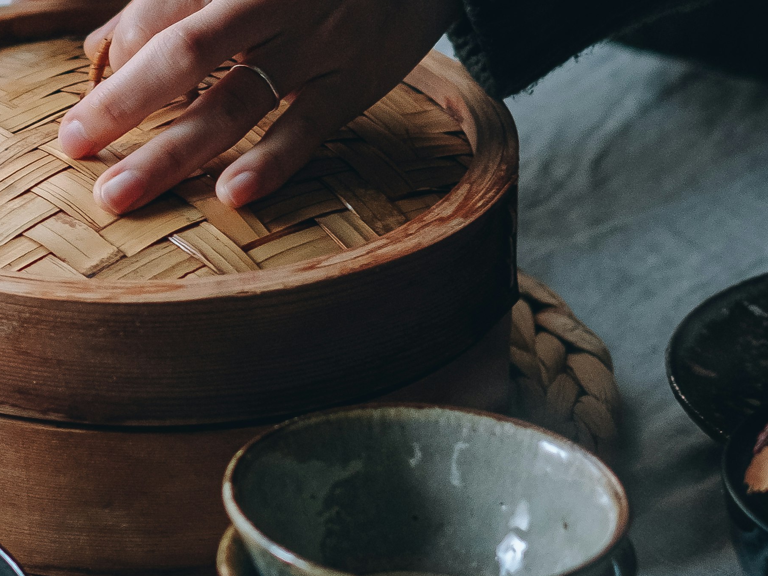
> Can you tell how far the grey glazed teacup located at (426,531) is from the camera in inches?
Approximately 27.6 in.
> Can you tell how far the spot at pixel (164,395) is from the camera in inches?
Approximately 28.6 in.
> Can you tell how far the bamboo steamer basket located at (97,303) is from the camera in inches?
Approximately 28.1 in.
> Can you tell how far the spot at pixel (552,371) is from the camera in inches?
Approximately 34.0 in.
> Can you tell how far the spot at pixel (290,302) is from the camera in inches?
Approximately 28.4 in.
